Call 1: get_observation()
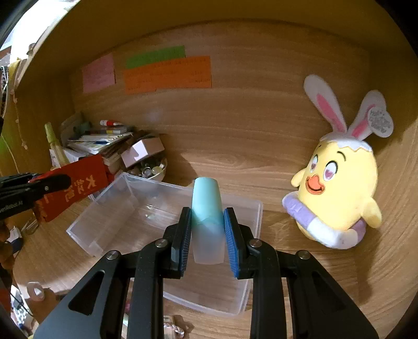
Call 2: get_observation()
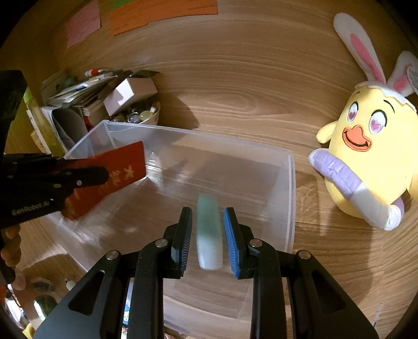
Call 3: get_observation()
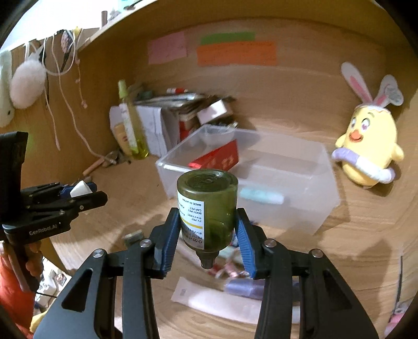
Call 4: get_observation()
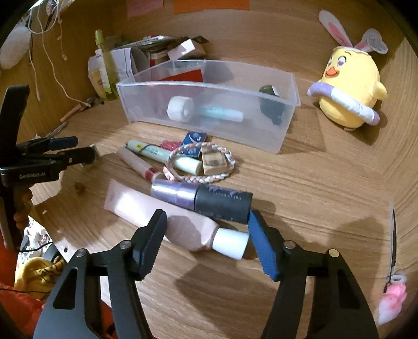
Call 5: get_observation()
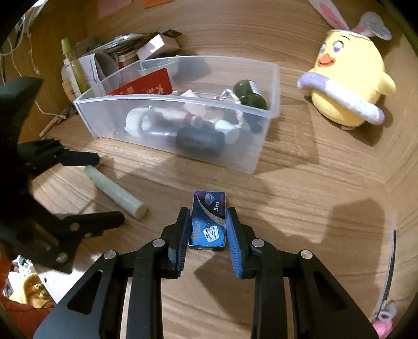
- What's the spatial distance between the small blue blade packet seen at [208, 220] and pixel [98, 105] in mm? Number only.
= 179
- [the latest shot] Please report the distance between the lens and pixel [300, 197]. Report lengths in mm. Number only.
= 135
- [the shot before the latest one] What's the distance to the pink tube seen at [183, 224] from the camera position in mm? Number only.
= 115
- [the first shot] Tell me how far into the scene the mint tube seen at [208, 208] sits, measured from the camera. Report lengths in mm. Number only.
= 114
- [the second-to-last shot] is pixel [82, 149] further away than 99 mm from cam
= yes
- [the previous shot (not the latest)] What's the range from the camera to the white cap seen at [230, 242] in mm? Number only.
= 102
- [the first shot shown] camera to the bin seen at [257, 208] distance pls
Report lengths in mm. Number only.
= 225
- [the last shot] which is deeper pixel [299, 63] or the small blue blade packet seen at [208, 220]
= pixel [299, 63]
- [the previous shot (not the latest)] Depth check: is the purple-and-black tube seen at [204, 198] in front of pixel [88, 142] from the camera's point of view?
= yes
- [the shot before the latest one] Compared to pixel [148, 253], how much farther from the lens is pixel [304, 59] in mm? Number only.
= 190
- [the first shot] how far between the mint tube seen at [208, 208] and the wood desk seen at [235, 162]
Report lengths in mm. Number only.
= 241
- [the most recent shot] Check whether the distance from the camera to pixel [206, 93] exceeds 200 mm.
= yes
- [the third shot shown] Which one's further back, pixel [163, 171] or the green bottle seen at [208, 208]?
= pixel [163, 171]
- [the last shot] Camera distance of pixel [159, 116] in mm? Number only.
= 136
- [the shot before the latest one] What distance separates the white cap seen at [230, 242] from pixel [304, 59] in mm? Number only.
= 423
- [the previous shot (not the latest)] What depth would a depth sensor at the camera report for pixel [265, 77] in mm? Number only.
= 245
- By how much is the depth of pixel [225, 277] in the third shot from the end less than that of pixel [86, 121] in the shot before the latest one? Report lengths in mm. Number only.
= 133
